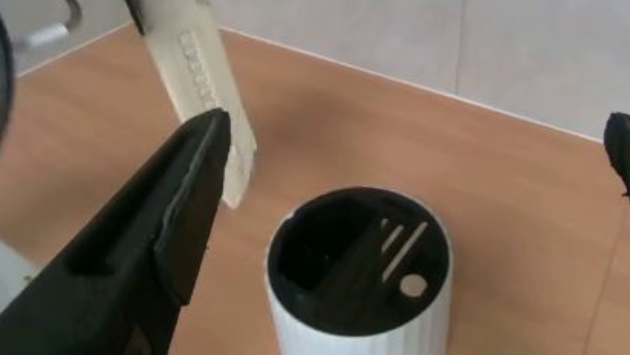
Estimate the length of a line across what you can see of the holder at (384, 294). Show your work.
Physical size ≈ 13.7 cm
Edge pixels: (269, 293), (449, 296)
Apparent size = sqrt((449 - 269)^2 + (296 - 293)^2) = 180 px
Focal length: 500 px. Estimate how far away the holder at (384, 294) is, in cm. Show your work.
Distance = focal length * physical size / apparent size = 500 * 13.7 / 180 = 38.1 cm
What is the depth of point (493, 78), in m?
0.844
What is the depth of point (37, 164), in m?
0.830
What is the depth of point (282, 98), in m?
0.958
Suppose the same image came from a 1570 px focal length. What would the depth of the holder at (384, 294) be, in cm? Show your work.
Distance = focal length * physical size / apparent size = 1570 * 13.7 / 180 = 119.5 cm
